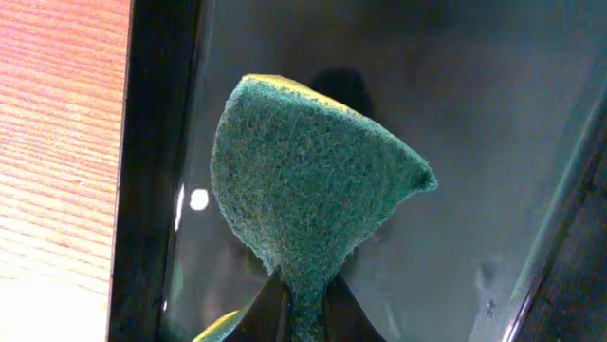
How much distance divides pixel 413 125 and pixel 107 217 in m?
0.157

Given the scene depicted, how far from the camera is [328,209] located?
8.0 centimetres

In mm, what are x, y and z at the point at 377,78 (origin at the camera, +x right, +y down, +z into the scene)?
(31, -40, 132)

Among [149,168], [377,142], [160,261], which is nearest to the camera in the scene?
[377,142]

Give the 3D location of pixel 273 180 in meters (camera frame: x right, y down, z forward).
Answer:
(-0.009, 0.002, 0.081)

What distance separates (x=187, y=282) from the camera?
0.157m

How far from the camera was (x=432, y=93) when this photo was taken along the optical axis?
13.2 cm

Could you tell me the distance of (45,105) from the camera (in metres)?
0.147

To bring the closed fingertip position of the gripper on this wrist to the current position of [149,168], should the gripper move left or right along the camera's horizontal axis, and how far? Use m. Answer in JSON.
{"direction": "left", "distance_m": 0.061}

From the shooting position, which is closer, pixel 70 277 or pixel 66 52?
pixel 66 52

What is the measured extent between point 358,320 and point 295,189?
34mm

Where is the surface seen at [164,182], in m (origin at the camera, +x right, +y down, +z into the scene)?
(-0.062, 0.005, 0.134)

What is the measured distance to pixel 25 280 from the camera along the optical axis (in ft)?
0.555

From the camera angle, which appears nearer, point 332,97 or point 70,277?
point 332,97

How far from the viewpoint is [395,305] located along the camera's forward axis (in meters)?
0.155

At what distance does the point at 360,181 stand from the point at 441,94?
7.6cm

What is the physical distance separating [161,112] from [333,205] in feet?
0.272

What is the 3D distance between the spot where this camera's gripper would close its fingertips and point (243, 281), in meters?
0.071

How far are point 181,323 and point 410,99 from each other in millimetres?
161

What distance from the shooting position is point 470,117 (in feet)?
0.435

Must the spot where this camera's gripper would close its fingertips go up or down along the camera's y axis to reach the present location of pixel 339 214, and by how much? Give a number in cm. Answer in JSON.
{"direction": "up", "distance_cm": 2.3}

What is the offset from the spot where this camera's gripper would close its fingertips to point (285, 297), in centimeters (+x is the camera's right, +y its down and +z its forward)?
(-0.4, -0.3, -2.1)

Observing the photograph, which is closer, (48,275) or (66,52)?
(66,52)

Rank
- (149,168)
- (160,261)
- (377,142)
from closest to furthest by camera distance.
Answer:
(377,142), (149,168), (160,261)

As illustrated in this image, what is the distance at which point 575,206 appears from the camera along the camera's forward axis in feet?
0.430

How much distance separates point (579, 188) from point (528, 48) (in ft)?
0.207

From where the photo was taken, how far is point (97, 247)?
0.162m
